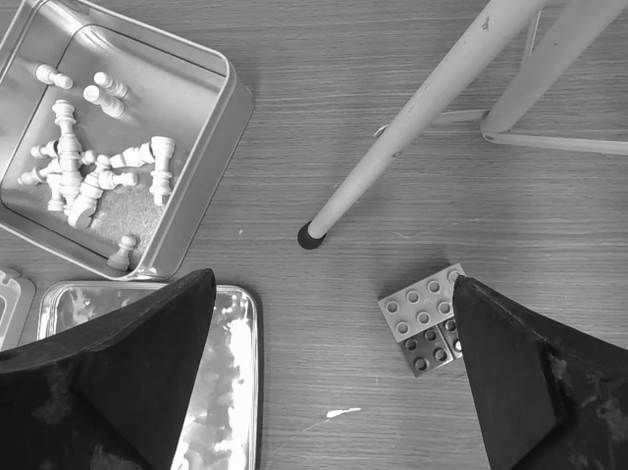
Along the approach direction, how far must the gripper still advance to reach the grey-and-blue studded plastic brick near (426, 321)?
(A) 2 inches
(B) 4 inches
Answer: A
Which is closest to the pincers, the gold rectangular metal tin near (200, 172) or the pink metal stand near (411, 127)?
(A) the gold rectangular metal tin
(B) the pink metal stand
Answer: B
